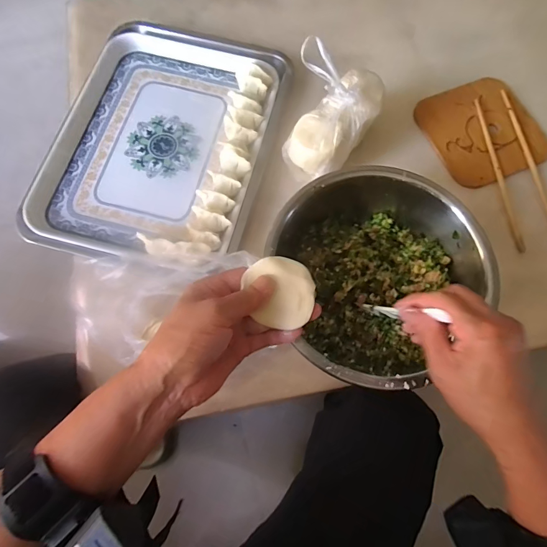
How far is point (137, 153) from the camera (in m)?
0.502
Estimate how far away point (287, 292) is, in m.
0.297
